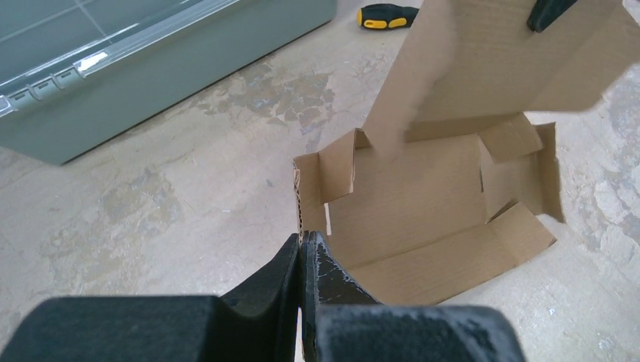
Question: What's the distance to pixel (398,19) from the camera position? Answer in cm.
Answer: 40.8

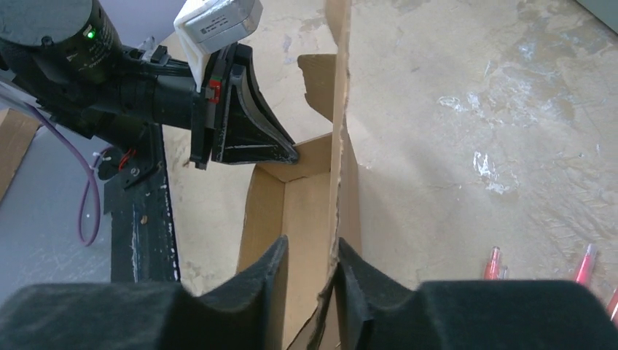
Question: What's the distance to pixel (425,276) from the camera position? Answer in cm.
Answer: 27.0

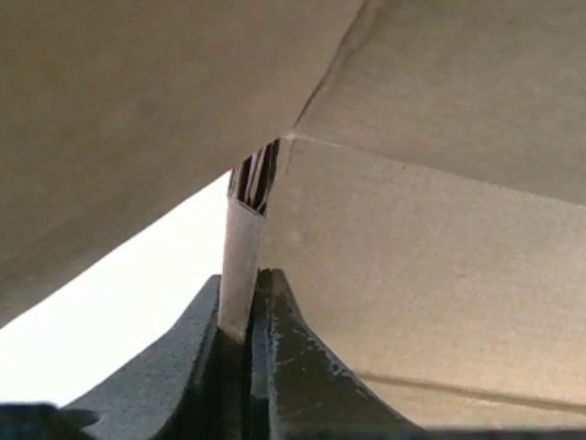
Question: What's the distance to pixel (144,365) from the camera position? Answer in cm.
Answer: 9.5

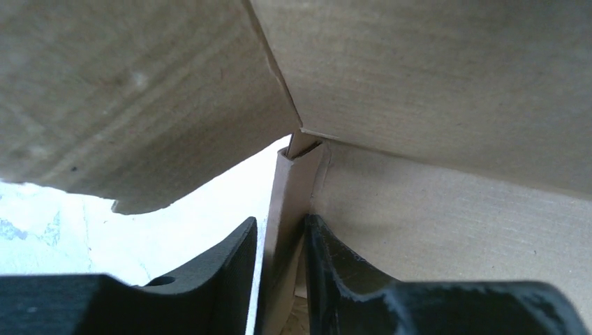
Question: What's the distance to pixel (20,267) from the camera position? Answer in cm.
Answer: 21.0

